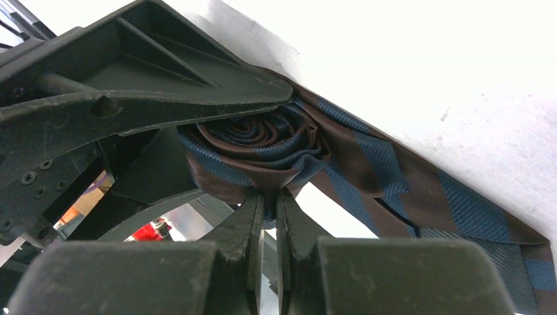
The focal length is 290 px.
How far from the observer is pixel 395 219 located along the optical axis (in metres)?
0.141

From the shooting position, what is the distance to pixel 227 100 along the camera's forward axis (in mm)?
122

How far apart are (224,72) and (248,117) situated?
2.4cm

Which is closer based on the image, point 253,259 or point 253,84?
point 253,259

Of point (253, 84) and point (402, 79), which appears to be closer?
point (402, 79)

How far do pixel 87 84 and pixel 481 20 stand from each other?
5.33 inches

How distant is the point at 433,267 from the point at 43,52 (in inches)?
4.90

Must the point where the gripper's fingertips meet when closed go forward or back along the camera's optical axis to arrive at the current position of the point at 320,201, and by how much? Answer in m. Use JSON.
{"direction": "forward", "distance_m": 0.047}

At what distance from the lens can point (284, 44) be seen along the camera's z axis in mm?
131

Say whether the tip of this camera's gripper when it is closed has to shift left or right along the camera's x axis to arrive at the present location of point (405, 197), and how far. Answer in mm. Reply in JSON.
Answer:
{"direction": "right", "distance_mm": 62}

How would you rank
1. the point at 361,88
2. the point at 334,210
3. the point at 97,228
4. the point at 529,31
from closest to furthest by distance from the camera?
the point at 529,31 → the point at 361,88 → the point at 97,228 → the point at 334,210

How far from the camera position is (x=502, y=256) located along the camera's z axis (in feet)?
0.373

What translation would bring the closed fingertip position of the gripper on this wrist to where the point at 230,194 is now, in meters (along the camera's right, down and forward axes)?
(-0.019, 0.000, -0.012)

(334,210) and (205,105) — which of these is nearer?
(205,105)

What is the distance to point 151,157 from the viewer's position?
0.551 ft

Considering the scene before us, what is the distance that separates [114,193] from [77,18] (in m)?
0.255

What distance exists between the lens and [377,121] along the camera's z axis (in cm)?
12.3

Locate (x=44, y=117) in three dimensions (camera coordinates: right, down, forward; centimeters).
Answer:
(-6.9, -1.2, 8.4)

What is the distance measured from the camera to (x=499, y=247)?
0.370 ft

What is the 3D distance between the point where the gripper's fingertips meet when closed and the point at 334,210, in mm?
62

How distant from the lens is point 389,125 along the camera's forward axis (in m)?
0.120

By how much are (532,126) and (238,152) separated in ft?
0.338

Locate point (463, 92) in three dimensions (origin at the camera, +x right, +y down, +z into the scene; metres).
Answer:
(0.061, -0.021, 0.092)

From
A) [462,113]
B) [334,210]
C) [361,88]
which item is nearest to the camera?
[462,113]

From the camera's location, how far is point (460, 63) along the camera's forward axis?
8.8 centimetres

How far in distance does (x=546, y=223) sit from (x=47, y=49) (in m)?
0.185

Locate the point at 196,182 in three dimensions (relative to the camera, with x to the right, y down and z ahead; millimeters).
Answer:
(-39, 12, 141)
